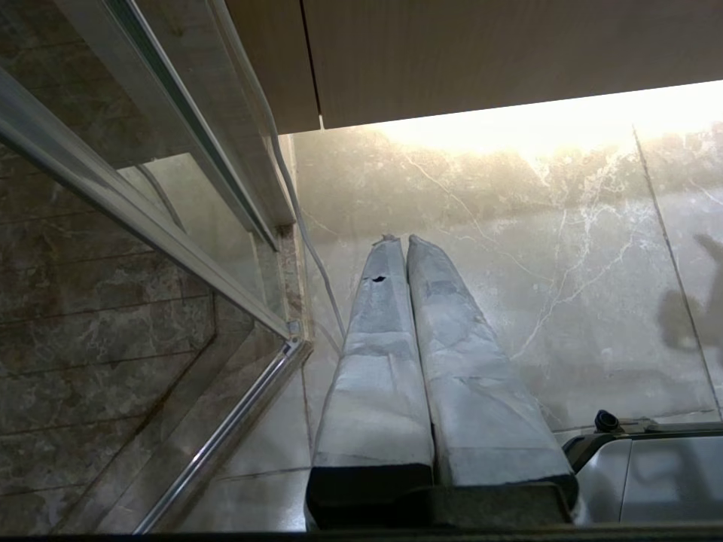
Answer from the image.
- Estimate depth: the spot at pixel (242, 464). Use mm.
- about 650 millimeters
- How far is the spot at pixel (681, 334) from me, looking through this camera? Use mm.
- about 714 millimeters
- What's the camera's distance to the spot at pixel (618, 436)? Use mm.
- about 450 millimeters
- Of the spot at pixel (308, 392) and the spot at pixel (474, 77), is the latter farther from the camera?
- no
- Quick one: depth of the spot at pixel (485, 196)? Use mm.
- about 776 millimeters
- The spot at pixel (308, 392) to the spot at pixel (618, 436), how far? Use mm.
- about 393 millimeters
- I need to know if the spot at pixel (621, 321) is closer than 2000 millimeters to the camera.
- yes
